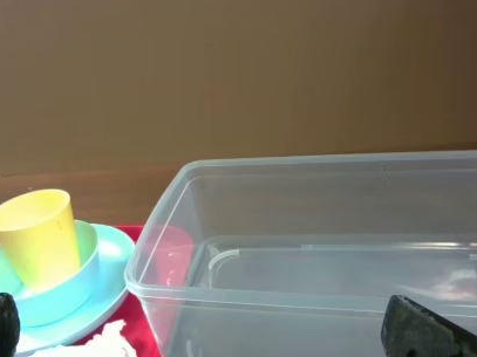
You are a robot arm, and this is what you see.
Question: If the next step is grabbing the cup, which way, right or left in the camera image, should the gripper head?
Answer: Left

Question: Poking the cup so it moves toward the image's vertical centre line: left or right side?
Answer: Left

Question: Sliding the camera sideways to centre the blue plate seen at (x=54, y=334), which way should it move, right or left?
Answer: Left

